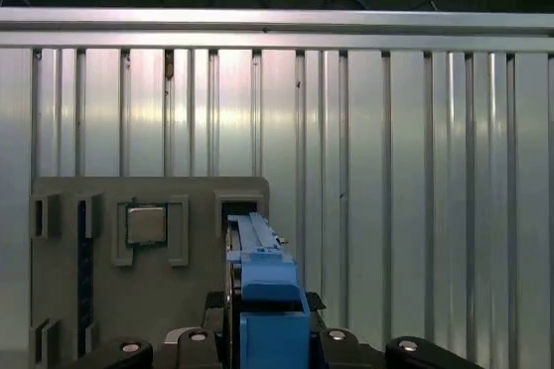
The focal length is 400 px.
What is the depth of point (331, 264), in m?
0.358
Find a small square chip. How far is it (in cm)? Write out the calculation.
Position in the image: (148, 225)
Opposite edges: (126, 225), (166, 225)
Size in pixels = 166 - 126 = 40 px
Actual size ≈ 3.3 cm
Distance from the camera = focal length · actual size / size in pixels = 400 · 3.3 / 40 = 33.0 cm
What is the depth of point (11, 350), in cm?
34.8
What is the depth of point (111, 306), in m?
0.344
